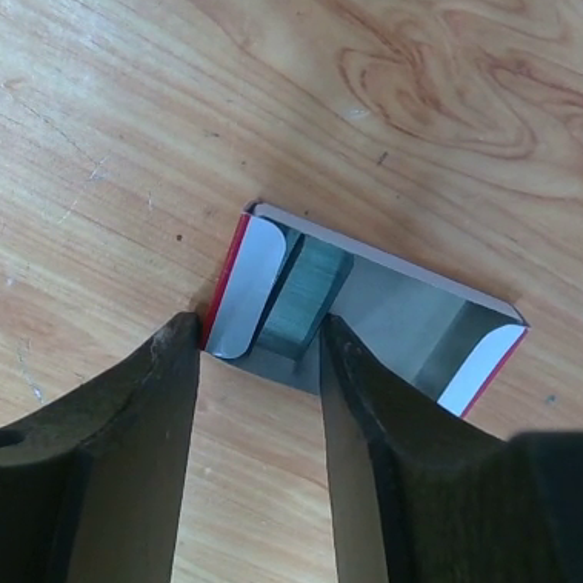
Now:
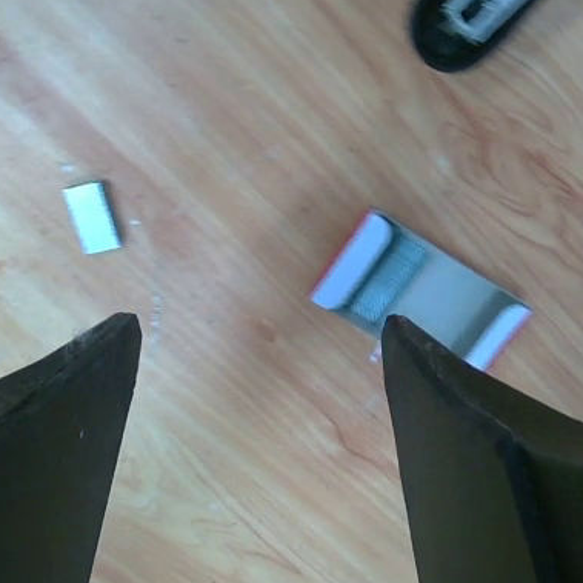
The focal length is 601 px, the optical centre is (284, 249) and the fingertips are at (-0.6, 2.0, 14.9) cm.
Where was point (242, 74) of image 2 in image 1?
[8, 70]
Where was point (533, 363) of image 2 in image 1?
out of view
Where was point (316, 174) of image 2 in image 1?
[174, 184]
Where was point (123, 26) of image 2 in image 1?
out of view
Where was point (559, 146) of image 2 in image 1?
[546, 35]
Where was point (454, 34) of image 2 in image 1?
out of view
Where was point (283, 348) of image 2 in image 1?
[221, 414]
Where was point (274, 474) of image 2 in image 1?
[269, 552]
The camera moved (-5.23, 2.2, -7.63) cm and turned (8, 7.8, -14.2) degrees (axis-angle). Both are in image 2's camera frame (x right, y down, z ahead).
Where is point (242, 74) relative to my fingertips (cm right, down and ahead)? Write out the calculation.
In image 1: (8, 70)
Lens distortion: small
Corrected for the turn = (8, 70) rotated by (-8, -7.8, 14.2) degrees = (-38, 75)
Disparity in x = -38 - 242 = -280 px
Pixels from centre = -38 - 284 = -322 px
Depth = (focal length * move right - pixels from centre * move ahead) / disparity = (601 * (-5.23) - (-322) * (-7.63)) / (-280) = (-3143.23 - 2456.86) / (-280) = -5600.09 / (-280) = 20.0 cm
Right of the camera = (x - centre x) * depth / focal length = (242 - 284) * 20.0 / 601 = -1.4 cm
Down from the camera = (y - centre y) * depth / focal length = (74 - 249) * 20.0 / 601 = -5.8 cm
Offset = (right, down, depth) - fingertips = (-1.4, -5.8, 20.0) - (-0.6, 2.0, 14.9) = (-0.8, -7.8, 5.1) cm
Between the fingers? no
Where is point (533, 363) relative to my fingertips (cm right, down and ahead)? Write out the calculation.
In image 1: out of view, so can't triangulate
Depth by eye ~ 23.2 cm
Right of the camera = (x - centre x) * depth / focal length = (533 - 284) * 23.2 / 601 = 9.6 cm
Down from the camera = (y - centre y) * depth / focal length = (363 - 249) * 23.2 / 601 = 4.4 cm
Offset = (right, down, depth) - fingertips = (9.6, 4.4, 23.2) - (-0.6, 2.0, 14.9) = (10.2, 2.4, 8.3) cm
Between the fingers? no
